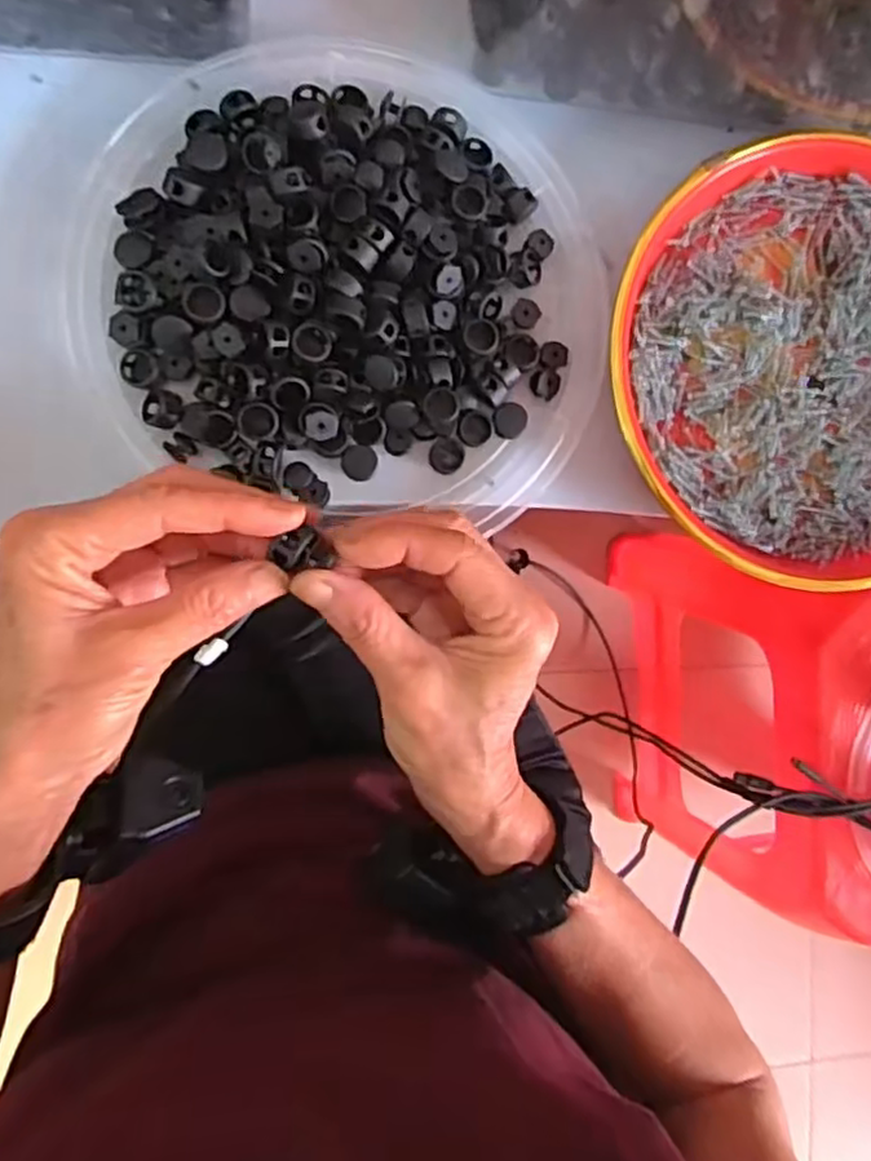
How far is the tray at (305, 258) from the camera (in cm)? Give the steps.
Endpoints: (67, 285), (607, 285)
Actual size ≈ 24.2 cm
Size in the image = 607 - 67 = 540 px
Focal length ≈ 780 px
Distance from the camera = focal length · actual size / size in the image = 780 · 24.2 / 540 = 35.0 cm
